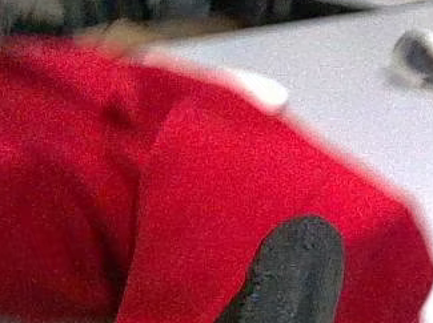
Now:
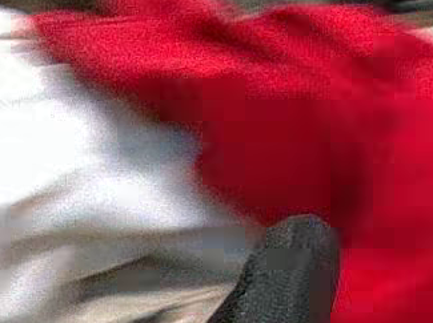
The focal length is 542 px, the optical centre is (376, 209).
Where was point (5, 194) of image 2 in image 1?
out of view
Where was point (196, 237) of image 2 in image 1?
out of view
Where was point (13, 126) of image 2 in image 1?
out of view
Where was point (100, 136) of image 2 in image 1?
out of view
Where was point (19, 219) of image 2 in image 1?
out of view
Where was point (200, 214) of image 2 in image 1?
out of view
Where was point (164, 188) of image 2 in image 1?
out of view
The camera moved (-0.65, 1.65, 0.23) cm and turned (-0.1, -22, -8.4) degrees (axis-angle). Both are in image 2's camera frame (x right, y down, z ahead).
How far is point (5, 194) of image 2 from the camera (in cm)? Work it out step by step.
Match in image 1: out of view, so can't triangulate
Estimated depth ≈ 17.1 cm
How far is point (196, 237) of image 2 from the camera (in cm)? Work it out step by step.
Match in image 1: out of view, so can't triangulate
Estimated depth ≈ 20.1 cm
